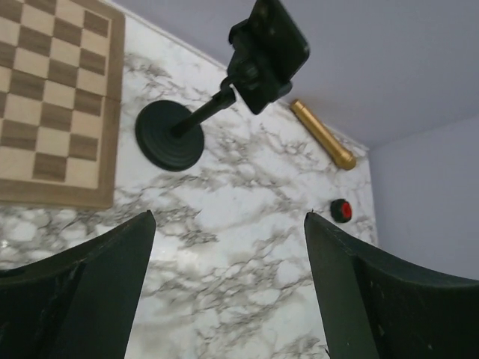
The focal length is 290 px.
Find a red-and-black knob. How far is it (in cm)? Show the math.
Location: (341, 211)
Edge pixels: (338, 199), (343, 222)
Size in pixels = sqrt((343 - 338)^2 + (222 - 199)^2) = 24 px
Real size: about 5.6 cm
Depth = focal length * real size / size in pixels = 290 * 5.6 / 24 = 67.7 cm
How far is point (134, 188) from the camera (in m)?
0.399
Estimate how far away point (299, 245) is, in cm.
59.6
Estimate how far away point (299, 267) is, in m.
0.583
